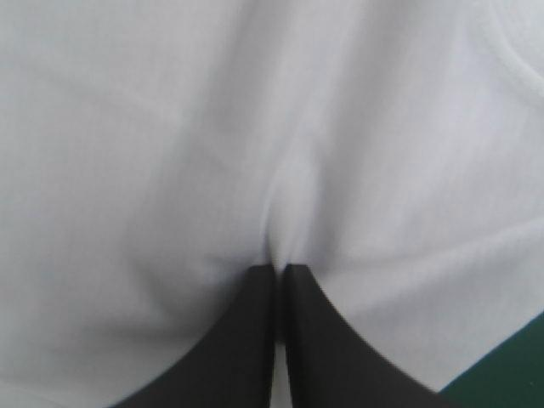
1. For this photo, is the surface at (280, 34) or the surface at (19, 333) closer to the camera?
The surface at (280, 34), it seems.
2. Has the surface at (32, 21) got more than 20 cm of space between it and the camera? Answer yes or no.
No.
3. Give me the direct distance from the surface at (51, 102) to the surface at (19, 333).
Just about 6.2 cm.
